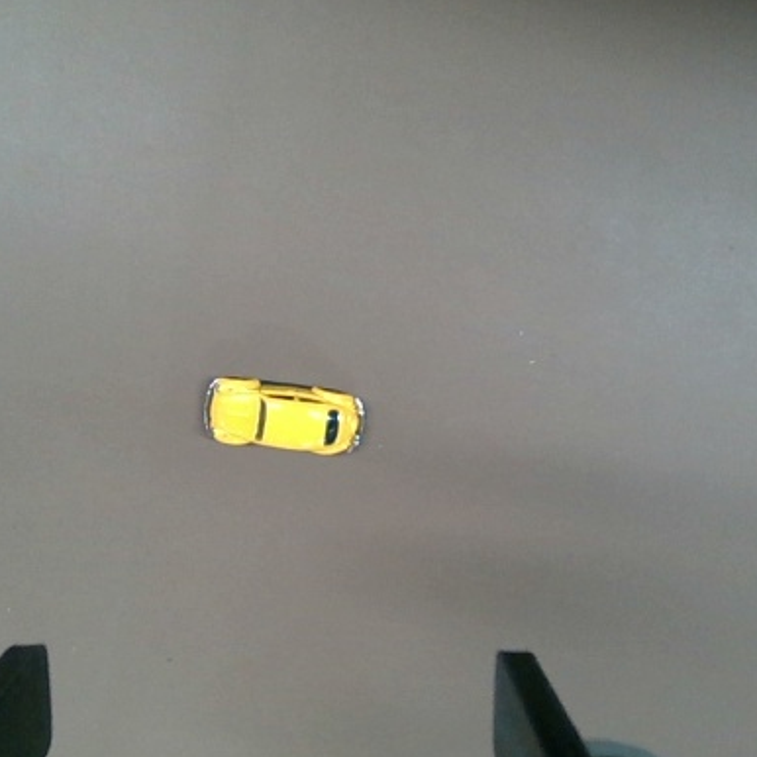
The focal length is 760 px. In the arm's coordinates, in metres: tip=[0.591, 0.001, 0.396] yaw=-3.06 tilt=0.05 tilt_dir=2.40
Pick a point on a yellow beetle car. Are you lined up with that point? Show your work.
Yellow beetle car: at (281, 416)
Going straight down, the gripper lands at: (289, 394)
Error right in the picture ≈ -0.005 m
Error up in the picture ≈ -0.014 m
Picture right, in the arm's axes = (cos(yaw), sin(yaw)) = (cos(-3.06), sin(-3.06)) = (-0.997, -0.082)
Picture up, in the arm's axes = (-sin(yaw), cos(yaw)) = (0.082, -0.997)
Move = error right * picture right + error up * picture up = -0.005 * (-0.997, -0.082) + (-0.014) * (0.082, -0.997) = (0.004, 0.014) m
New position = tip + move = (0.591, 0.001) + (0.004, 0.014) = (0.595, 0.015) m
Length of the move = sqrt(0.004^2 + 0.014^2) = 0.015 m
Lined up (within 0.02 m)? 0.015 < 0.02, so yes
